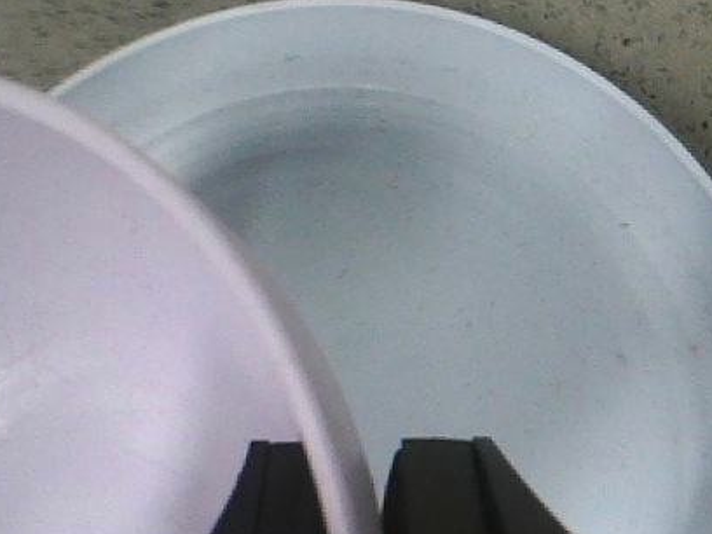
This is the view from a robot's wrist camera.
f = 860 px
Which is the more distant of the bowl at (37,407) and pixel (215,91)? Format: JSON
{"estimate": "pixel (215,91)"}
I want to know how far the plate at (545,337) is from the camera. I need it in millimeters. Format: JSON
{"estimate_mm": 210}
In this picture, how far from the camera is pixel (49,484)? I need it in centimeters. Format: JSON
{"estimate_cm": 15.6}
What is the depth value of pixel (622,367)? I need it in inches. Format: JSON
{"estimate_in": 8.1}
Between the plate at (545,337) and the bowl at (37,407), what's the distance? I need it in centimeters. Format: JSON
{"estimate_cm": 11.6}
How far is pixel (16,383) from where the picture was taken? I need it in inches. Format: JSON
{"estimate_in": 6.2}
